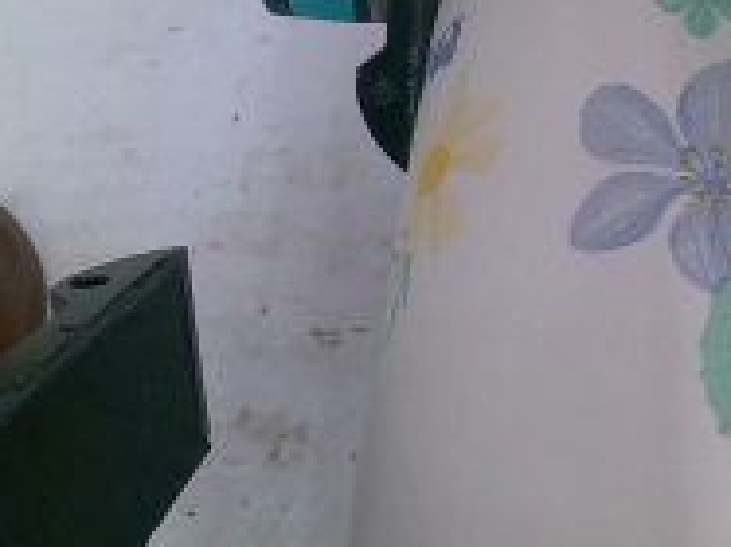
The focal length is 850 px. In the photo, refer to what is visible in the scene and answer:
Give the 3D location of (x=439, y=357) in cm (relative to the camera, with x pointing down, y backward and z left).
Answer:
(0.8, -7.7, -0.7)

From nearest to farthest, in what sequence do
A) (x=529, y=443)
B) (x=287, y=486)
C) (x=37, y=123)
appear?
(x=529, y=443)
(x=287, y=486)
(x=37, y=123)

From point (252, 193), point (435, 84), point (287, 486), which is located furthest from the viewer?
point (252, 193)

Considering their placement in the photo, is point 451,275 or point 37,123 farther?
point 37,123

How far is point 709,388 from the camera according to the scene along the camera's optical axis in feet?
0.21

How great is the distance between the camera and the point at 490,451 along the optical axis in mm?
69

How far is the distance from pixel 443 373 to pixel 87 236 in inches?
8.66

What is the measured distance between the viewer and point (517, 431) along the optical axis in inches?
2.70

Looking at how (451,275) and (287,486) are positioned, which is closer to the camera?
(451,275)

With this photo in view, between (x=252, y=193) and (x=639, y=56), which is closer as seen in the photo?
(x=639, y=56)

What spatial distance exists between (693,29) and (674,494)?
43 mm

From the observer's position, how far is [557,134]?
77mm

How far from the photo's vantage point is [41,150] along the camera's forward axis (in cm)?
29.1

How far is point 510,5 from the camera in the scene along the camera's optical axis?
87mm

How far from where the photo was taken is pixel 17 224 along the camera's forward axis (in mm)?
274

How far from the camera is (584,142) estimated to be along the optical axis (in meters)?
0.08

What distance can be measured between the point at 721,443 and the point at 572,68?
3.8 centimetres

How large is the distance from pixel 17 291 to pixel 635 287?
22.7 centimetres

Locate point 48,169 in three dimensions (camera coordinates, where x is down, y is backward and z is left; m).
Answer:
(-0.033, -0.288, 0.099)

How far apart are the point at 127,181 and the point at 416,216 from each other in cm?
20.9

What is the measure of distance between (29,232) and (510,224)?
233 mm

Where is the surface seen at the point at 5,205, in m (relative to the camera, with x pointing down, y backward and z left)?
(-0.021, -0.285, 0.110)

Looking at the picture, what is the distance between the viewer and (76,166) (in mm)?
287
